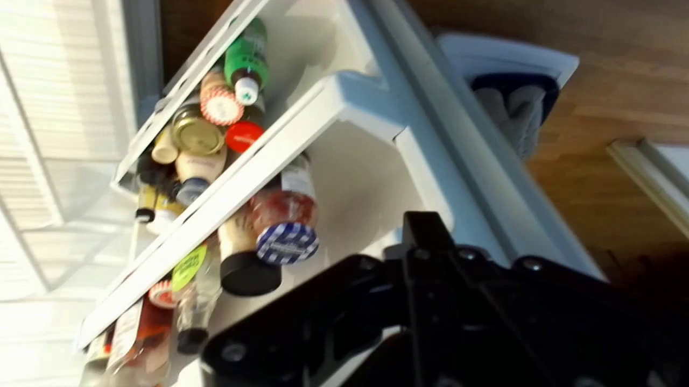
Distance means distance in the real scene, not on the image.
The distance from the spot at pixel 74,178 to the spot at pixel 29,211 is 112 mm.
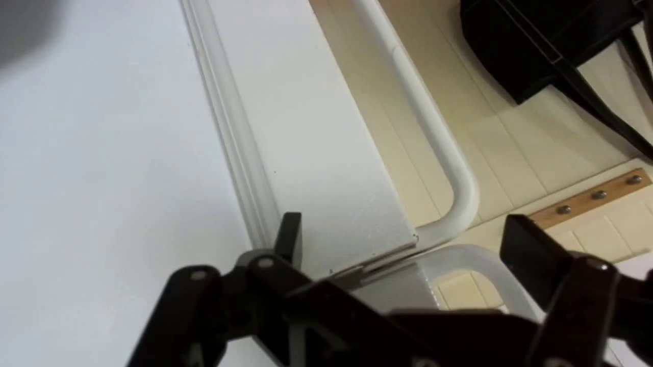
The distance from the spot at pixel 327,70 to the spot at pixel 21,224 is 240 mm.
